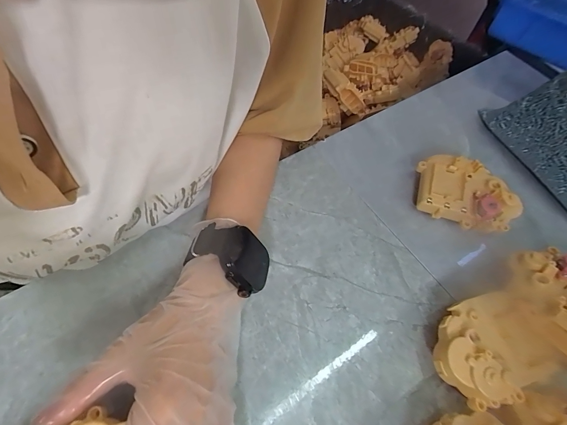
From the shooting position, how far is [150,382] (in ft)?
0.57

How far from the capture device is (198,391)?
18.5 cm

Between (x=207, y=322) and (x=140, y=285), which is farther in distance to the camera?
(x=140, y=285)

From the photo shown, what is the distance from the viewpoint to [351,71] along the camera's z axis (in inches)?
22.00

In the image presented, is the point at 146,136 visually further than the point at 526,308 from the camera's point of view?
No

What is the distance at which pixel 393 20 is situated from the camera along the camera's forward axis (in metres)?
0.75

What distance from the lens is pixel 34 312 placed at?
0.25 meters

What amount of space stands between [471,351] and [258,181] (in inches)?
8.54

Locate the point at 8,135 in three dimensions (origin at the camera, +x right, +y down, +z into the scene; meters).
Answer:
(-0.110, -0.031, 0.124)

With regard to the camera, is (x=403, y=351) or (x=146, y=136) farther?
(x=403, y=351)

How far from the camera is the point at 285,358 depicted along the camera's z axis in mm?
254

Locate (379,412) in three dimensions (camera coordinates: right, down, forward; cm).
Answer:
(7.4, 15.5, 24.1)

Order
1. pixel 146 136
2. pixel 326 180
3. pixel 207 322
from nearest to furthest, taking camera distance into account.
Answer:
pixel 146 136 → pixel 207 322 → pixel 326 180

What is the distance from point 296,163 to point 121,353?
0.25 metres

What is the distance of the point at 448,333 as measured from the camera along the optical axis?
245 mm

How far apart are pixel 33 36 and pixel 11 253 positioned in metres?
0.12

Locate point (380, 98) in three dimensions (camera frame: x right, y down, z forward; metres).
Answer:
(0.175, -0.206, 0.563)

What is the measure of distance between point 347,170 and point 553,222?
270 mm

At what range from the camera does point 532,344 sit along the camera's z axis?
9.65 inches

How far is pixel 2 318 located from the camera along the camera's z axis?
0.25 meters

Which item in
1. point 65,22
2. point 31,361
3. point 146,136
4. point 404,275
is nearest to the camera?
point 65,22

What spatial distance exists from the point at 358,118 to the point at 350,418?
0.43 metres

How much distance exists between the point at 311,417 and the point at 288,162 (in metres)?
0.24
